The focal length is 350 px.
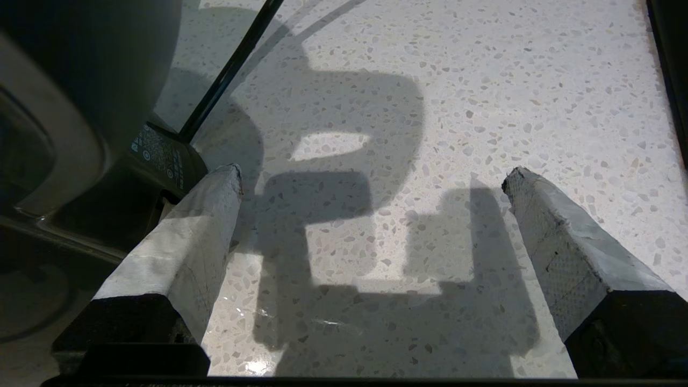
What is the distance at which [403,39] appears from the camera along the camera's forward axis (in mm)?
211

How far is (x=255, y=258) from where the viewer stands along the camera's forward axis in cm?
16.6

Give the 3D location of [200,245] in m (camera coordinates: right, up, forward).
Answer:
(-0.039, -0.013, 0.093)

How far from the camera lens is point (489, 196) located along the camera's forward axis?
16.4 cm

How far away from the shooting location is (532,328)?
5.48 inches

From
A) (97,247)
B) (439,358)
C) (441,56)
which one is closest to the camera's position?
(97,247)

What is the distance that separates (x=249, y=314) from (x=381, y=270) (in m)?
0.06

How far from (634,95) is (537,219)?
0.12m

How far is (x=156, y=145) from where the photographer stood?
13.5cm

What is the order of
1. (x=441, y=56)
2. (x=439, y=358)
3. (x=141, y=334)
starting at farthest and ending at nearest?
(x=441, y=56), (x=439, y=358), (x=141, y=334)

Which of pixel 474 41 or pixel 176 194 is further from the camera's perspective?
pixel 474 41

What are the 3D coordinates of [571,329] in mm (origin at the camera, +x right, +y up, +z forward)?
(57, -33, 87)

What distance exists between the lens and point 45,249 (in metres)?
0.09

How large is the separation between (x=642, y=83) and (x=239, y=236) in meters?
0.22

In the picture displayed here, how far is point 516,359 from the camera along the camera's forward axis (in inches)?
5.33

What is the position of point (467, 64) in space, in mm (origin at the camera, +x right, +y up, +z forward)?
(70, 76, 197)

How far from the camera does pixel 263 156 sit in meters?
0.19

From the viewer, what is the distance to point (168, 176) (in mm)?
133

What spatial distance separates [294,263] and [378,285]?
1.58 inches

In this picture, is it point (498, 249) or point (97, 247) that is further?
point (498, 249)

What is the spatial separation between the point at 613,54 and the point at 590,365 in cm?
18.2

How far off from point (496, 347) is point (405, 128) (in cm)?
11.1

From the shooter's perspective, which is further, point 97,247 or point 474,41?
point 474,41
